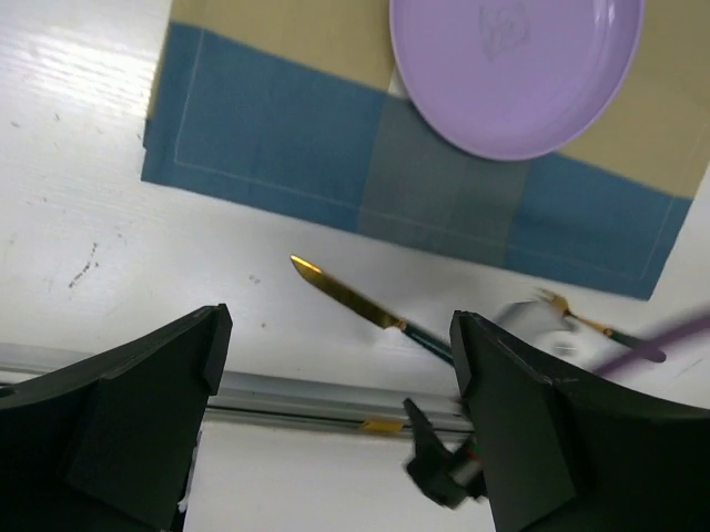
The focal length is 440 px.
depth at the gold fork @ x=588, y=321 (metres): 0.426
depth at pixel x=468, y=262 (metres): 0.382
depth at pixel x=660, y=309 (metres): 0.442
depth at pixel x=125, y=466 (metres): 0.091
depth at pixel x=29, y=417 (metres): 0.064
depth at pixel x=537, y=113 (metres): 0.354
